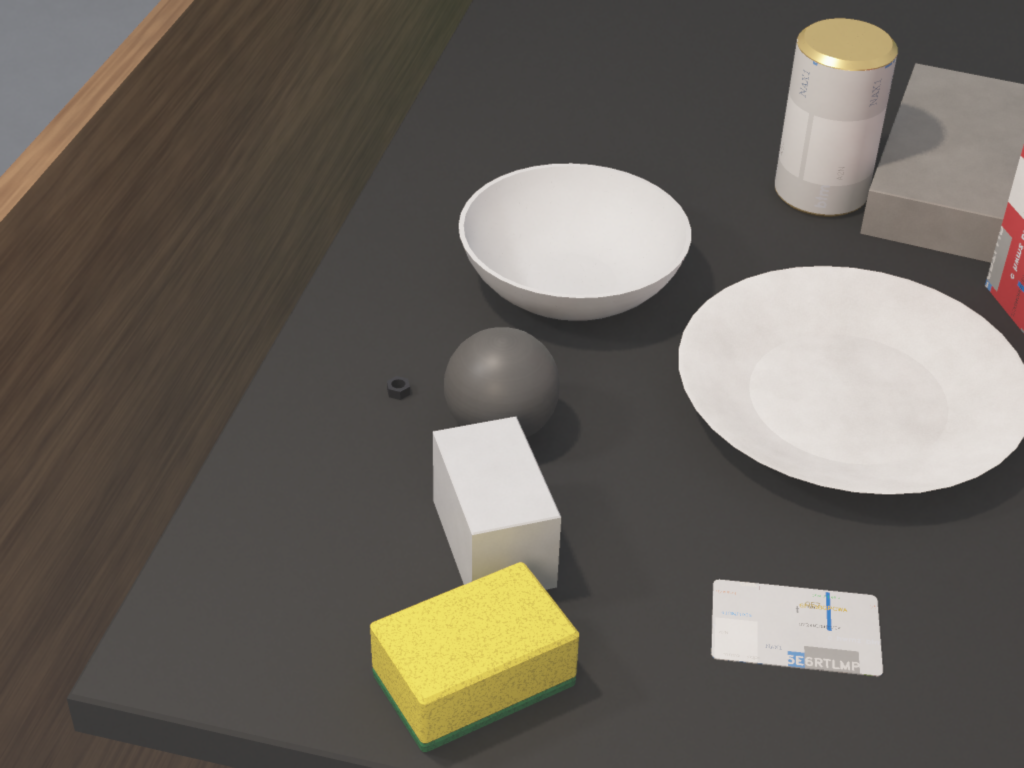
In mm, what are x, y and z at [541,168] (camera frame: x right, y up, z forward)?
(20, 144, 1057)

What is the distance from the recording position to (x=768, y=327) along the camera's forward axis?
0.992 m

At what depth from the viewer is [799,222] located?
1.096 m

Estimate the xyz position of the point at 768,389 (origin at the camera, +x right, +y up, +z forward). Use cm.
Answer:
(15.5, -0.3, 95.4)

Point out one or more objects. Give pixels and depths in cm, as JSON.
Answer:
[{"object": "bowl", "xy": [574, 239], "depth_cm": 106.3}, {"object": "nut", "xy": [398, 387], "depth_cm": 95.3}]

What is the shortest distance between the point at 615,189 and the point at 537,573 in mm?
335

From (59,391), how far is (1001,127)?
0.674 meters

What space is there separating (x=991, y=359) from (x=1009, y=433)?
70 millimetres

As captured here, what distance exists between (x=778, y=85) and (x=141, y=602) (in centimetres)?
67.6

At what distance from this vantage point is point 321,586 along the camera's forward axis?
2.726 feet

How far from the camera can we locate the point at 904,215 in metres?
1.065

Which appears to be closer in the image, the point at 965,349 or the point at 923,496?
the point at 923,496

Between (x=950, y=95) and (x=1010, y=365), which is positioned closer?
(x=1010, y=365)

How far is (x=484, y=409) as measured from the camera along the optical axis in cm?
87.7

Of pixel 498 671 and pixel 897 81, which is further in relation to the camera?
pixel 897 81

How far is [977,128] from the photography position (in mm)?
1126

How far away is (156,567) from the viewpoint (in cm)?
83.8

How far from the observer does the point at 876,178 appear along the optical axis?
1.074 m
